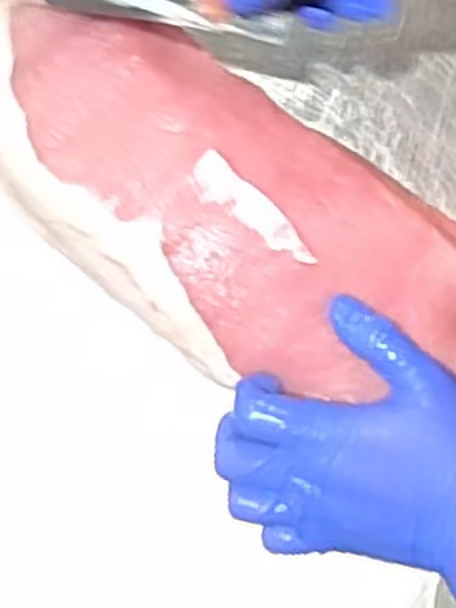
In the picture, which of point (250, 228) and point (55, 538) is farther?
point (55, 538)

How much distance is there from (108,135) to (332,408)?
0.176 metres

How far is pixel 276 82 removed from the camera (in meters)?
0.537

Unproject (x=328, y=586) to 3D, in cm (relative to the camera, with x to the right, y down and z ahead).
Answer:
(5.5, 14.9, 53.4)

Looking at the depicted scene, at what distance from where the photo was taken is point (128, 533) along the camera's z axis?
21.37 inches

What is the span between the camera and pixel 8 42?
1.594ft

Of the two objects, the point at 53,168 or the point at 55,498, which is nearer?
the point at 53,168

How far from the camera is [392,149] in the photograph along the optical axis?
1.747ft

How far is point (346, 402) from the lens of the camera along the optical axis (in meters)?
0.479

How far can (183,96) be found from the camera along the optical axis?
482mm

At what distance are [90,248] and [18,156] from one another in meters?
0.060

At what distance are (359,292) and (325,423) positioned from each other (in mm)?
67

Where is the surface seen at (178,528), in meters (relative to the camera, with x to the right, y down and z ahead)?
(-0.026, 0.120, 0.543)

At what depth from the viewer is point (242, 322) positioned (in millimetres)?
478

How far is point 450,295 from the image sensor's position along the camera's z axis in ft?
1.567

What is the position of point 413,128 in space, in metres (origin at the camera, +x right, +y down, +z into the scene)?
(0.106, -0.100, 0.534)

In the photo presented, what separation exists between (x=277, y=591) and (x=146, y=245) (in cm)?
20.1

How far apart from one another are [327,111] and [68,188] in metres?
0.155

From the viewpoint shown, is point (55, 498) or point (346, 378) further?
point (55, 498)

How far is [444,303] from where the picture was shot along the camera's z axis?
479 mm

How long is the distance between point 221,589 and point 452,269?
0.211m
